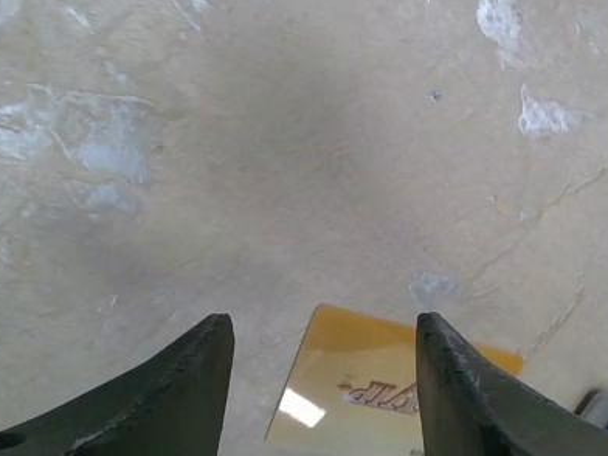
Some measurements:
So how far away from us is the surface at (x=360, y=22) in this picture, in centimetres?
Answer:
17.5 cm
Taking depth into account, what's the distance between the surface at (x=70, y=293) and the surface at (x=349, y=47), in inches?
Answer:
4.3 in
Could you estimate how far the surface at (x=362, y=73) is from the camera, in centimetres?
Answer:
17.9 cm
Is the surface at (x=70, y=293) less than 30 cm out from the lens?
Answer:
yes
